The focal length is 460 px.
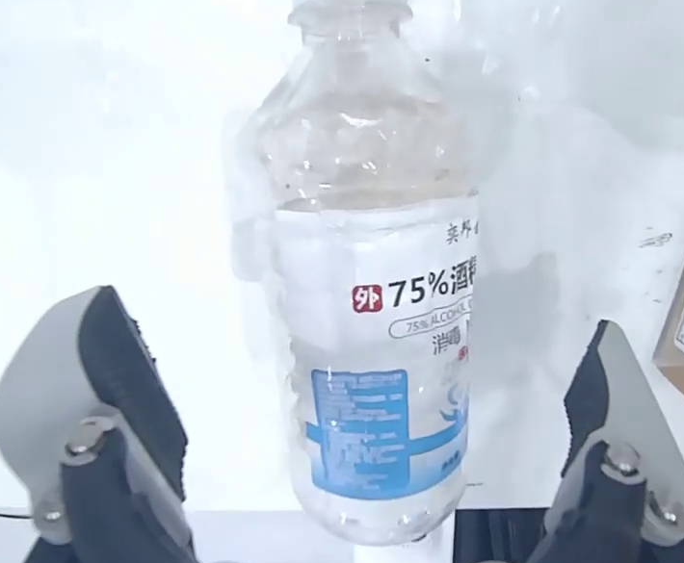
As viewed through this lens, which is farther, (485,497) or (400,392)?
(485,497)

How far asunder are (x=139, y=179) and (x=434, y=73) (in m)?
0.108

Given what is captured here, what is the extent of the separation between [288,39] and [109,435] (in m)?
0.127

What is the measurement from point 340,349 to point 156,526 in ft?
0.206

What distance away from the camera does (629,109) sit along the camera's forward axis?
15.5cm

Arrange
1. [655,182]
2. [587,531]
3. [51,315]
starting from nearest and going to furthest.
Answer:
1. [587,531]
2. [51,315]
3. [655,182]

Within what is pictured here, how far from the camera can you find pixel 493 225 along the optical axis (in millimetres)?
171

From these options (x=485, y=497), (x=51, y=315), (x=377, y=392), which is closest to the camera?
(x=51, y=315)

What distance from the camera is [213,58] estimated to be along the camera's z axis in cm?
15.0

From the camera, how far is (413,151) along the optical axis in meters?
0.114

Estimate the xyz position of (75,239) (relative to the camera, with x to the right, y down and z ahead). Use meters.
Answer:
(-0.099, -0.016, 0.174)

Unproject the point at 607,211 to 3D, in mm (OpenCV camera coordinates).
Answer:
(100, -27, 169)

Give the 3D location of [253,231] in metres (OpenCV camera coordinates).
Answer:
(-0.032, -0.018, 0.173)

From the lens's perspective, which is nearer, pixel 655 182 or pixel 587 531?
pixel 587 531

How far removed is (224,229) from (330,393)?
0.078 metres

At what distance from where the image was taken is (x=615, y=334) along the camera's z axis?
0.114 metres

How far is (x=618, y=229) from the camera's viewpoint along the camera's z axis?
0.171 m

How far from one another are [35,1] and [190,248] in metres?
0.090

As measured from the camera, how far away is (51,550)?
7.5 centimetres

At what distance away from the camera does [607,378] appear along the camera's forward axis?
0.324ft

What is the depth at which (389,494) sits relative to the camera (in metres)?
0.138

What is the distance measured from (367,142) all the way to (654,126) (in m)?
0.115

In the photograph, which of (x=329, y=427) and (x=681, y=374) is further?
(x=681, y=374)
